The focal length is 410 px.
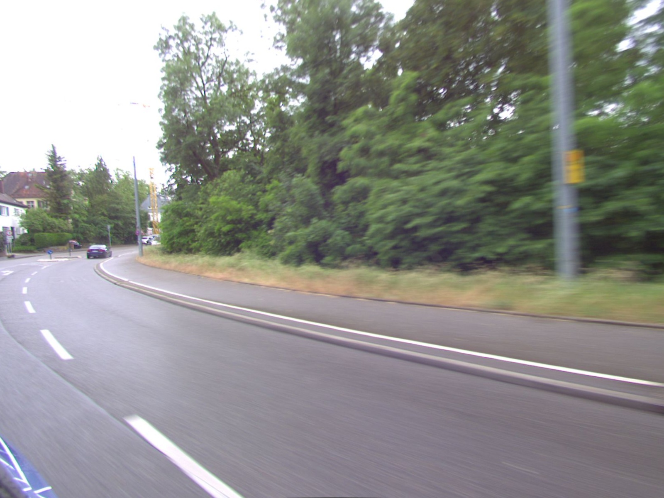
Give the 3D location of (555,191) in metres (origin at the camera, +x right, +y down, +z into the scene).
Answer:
(4.81, -1.19, 8.83)

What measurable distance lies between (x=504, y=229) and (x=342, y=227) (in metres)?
7.83

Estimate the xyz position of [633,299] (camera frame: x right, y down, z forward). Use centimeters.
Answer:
(498, 82, 677)

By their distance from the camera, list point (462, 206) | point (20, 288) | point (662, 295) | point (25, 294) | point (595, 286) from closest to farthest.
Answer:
point (662, 295)
point (595, 286)
point (462, 206)
point (25, 294)
point (20, 288)

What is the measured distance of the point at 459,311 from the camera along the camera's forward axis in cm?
805

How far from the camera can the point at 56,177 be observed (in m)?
70.8

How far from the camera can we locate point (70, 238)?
6573cm

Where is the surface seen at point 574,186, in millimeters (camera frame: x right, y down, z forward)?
(4706, -1178, 7952)

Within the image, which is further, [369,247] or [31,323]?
[369,247]

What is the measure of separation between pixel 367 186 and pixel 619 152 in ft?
24.1

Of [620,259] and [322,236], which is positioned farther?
[322,236]

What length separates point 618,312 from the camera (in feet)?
21.2

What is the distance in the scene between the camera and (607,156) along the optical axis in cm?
897

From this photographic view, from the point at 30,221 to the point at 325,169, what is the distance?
190 ft

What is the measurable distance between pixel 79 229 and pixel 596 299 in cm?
8105

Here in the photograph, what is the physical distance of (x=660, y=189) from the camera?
8483mm

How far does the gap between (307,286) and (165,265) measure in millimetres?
15331

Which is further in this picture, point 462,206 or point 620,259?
point 462,206

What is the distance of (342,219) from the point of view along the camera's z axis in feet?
66.6

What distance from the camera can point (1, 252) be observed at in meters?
48.5

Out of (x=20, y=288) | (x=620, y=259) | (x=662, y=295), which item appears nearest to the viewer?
(x=662, y=295)

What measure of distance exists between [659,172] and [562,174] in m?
1.85

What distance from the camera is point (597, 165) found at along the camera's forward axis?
920 cm
